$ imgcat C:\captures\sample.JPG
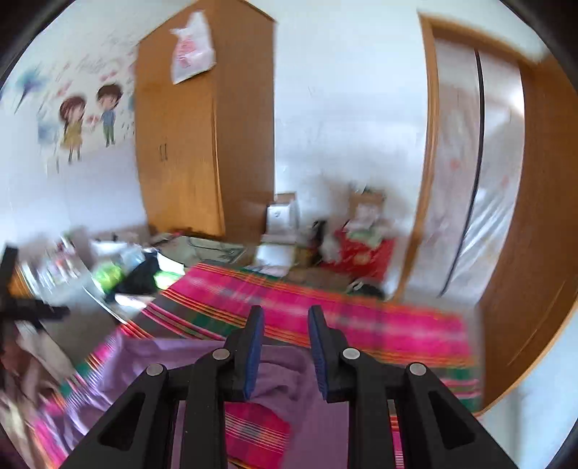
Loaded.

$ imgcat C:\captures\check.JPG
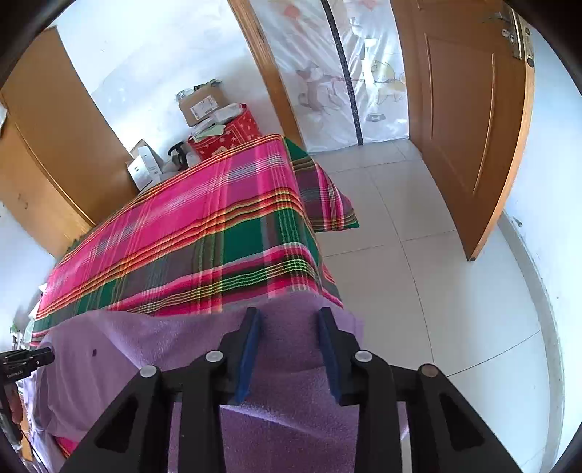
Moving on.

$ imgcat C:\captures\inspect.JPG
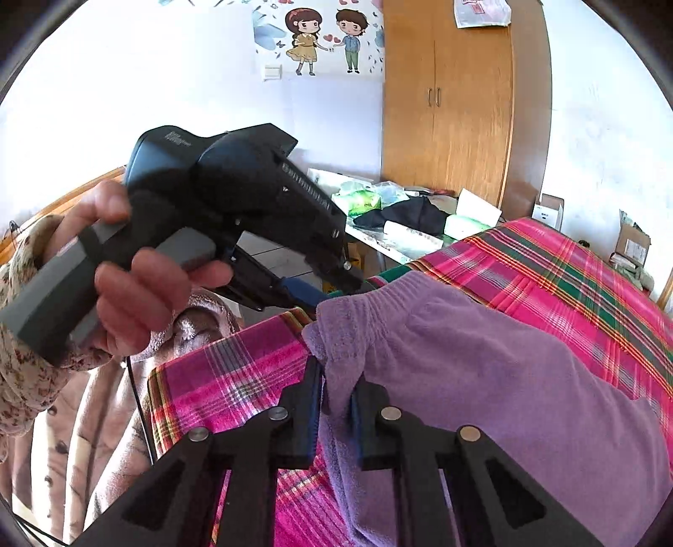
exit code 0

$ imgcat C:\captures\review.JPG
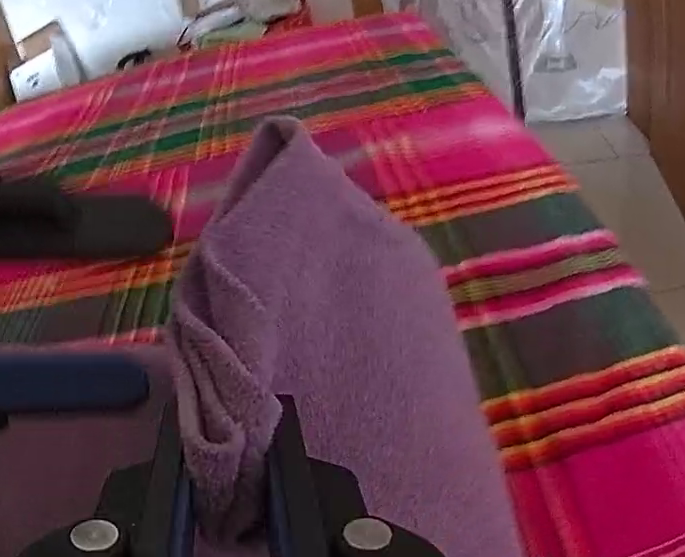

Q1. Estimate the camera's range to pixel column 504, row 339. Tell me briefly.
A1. Pixel column 504, row 339 sits 20.7 cm from the camera.

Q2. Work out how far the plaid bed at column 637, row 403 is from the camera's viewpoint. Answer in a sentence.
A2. The picture puts the plaid bed at column 637, row 403 at a depth of 17.4 cm.

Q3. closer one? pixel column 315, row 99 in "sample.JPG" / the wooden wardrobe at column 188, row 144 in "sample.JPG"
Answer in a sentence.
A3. Of pixel column 315, row 99 in "sample.JPG" and the wooden wardrobe at column 188, row 144 in "sample.JPG", the camera is closer to the wooden wardrobe at column 188, row 144 in "sample.JPG".

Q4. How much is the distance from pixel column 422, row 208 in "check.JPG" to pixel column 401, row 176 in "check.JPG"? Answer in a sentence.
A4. Taking depth into account, pixel column 422, row 208 in "check.JPG" and pixel column 401, row 176 in "check.JPG" are 28.2 cm apart.

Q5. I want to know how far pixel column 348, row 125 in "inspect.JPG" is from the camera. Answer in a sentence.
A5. From where the picture was taken, pixel column 348, row 125 in "inspect.JPG" is about 121.4 cm away.

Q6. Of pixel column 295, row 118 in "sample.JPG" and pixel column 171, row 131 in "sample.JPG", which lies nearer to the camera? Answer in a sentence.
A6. Between pixel column 171, row 131 in "sample.JPG" and pixel column 295, row 118 in "sample.JPG", the nearer to the camera turns out to be pixel column 171, row 131 in "sample.JPG".

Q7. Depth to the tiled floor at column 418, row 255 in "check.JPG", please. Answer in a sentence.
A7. The estimated depth of the tiled floor at column 418, row 255 in "check.JPG" from the camera is 84.6 cm.

